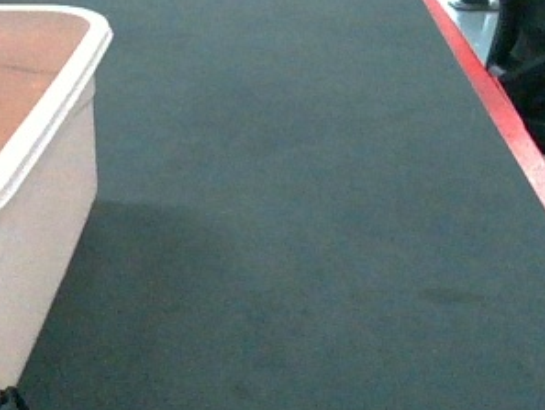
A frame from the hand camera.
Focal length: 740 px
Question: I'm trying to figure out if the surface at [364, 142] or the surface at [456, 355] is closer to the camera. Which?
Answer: The surface at [456, 355].

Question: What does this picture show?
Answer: It shows a dark grey-green surface with part of a pale, rimmed container on the left and a red strip along the right.

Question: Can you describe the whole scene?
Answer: A mostly bare, dark grey-green surface fills most of the view. A pale container with a rounded rim and an orange-brown area inside the rim is cut off at the left, casting a shadow. A red strip runs diagonally at the upper right, with black shapes beyond it.

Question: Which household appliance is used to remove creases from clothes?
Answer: An iron

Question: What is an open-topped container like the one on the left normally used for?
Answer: It is normally used for holding or storing things.

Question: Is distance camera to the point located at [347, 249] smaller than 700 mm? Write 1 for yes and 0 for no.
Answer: 1

